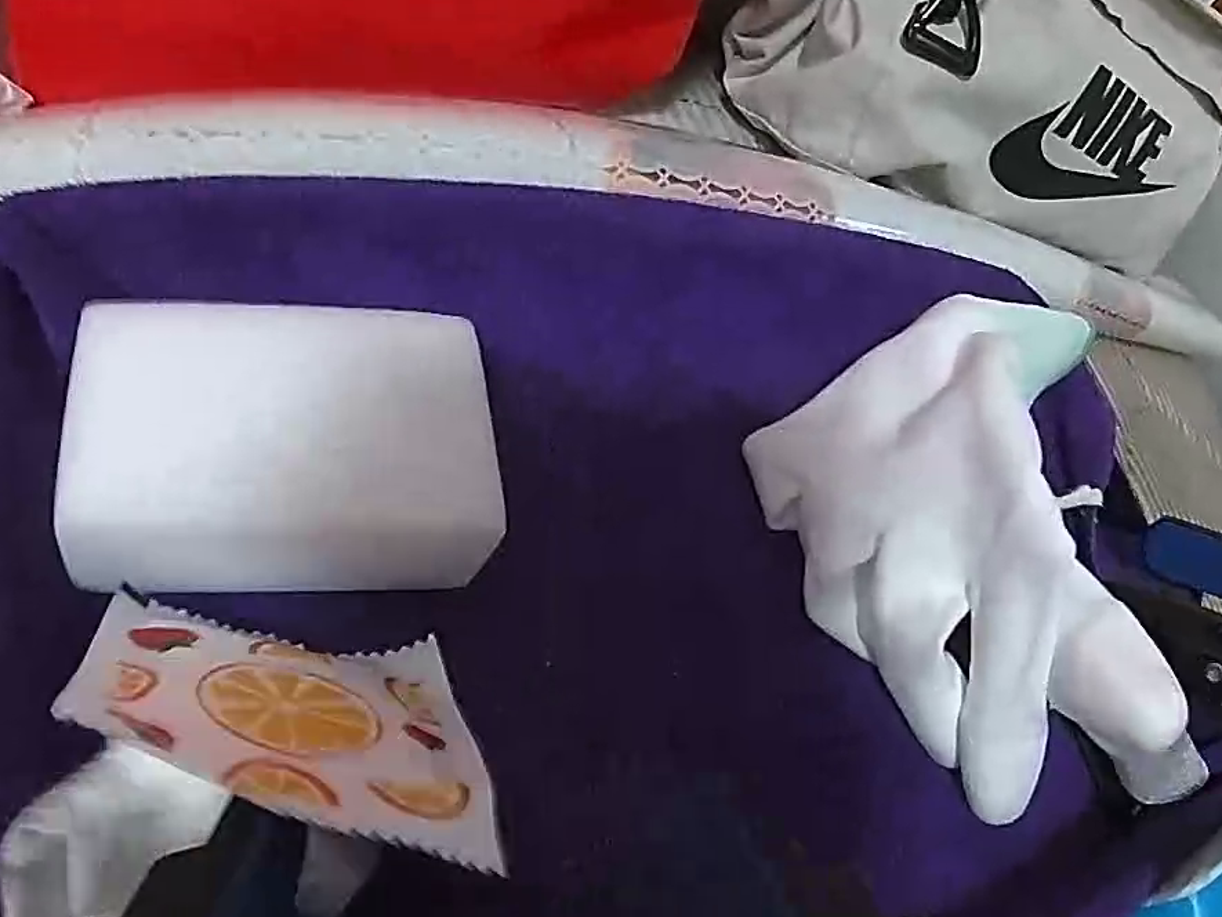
How far does the orange-print packet seen at (298, 706) lie from the point of view of this shot? Reply in plain English.
The orange-print packet seen at (298, 706) sits about 12.7 centimeters away.
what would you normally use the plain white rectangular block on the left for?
probably wiping or scrubbing, it looks like a sponge
width of the white sponge block seen at (279, 459)? Reply in plain English.
5.5 centimeters or so.
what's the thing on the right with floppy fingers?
a white glove
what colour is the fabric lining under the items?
It's dark purple.
What's the depth of the purple towel seen at (631, 459) in this frame? Reply in plain English.
Estimated at 20.7 centimeters.
